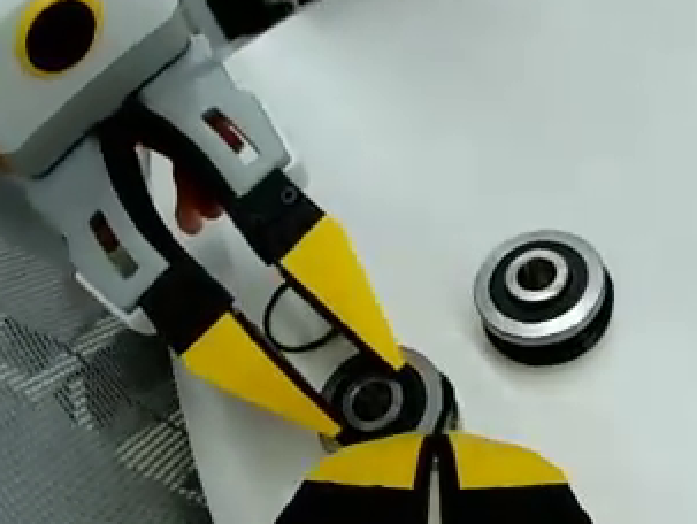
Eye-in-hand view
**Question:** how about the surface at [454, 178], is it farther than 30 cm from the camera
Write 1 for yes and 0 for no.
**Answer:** 0

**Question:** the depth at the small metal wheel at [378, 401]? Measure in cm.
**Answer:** About 14.0 cm.

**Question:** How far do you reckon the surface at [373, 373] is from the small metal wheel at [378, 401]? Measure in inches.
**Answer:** About 0.3 in.

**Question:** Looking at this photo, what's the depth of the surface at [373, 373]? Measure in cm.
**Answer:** About 14.5 cm.

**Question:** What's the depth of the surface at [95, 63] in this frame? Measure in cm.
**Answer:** About 12.4 cm.

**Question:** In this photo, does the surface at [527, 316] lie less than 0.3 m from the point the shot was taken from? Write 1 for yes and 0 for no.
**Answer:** 1

